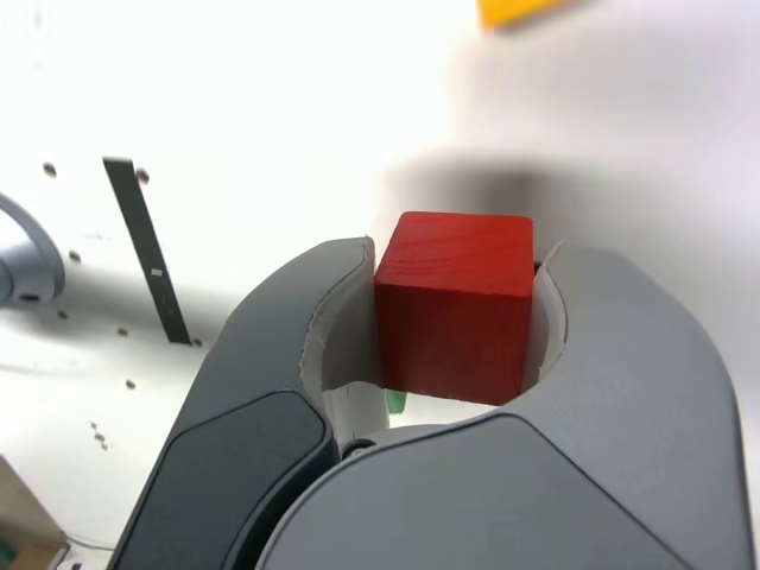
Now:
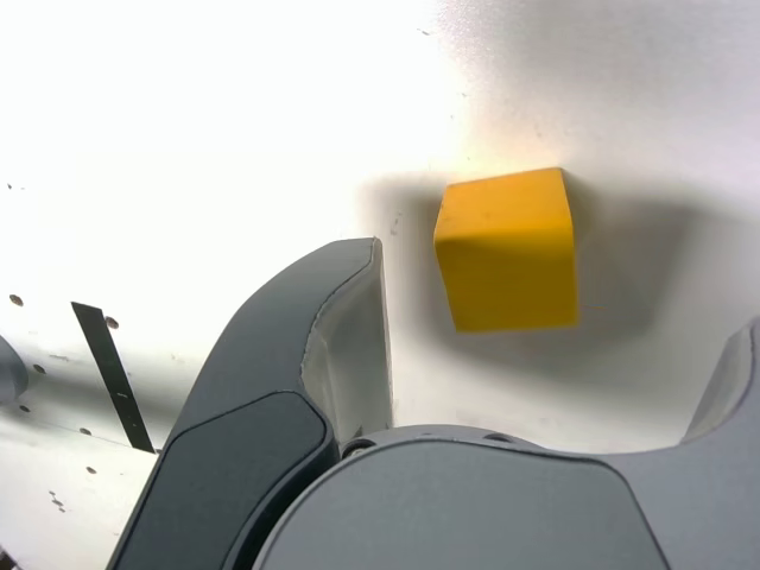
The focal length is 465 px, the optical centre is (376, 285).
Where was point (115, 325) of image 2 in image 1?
[146, 180]
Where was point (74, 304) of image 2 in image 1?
[105, 160]
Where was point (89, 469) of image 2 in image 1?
[128, 383]
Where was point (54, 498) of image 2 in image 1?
[95, 432]
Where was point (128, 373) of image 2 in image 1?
[161, 242]
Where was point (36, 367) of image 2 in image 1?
[71, 255]
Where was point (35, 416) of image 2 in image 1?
[72, 323]
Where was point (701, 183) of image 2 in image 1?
out of view
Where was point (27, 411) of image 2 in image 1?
[65, 318]
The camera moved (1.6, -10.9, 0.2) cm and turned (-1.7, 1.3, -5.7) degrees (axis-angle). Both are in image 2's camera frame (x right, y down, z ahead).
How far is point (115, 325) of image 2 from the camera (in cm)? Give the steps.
In image 1: (146, 180)
Lens distortion: small
Without the rotation = (146, 180) rotated by (1.7, -1.3, 5.7) degrees = (143, 141)
Parallax in y = 141 - 325 = -184 px
Pixels from centre = 141 - 285 = -144 px
Depth = (focal length · move down - pixels from centre · move ahead) / parallax = (465 · (-10.9) - (-144) · 0.2) / (-184) = (-5068.5 - (-28.8)) / (-184) = -5039.7 / (-184) = 27.4 cm
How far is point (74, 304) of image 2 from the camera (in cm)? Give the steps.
In image 1: (105, 160)
Lens distortion: small
Without the rotation = (105, 160) rotated by (1.7, -1.3, 5.7) degrees = (103, 116)
Parallax in y = 116 - 304 = -188 px
Pixels from centre = 116 - 285 = -169 px
Depth = (focal length · move down - pixels from centre · move ahead) / parallax = (465 · (-10.9) - (-169) · 0.2) / (-188) = (-5068.5 - (-33.8)) / (-188) = -5034.7 / (-188) = 26.8 cm
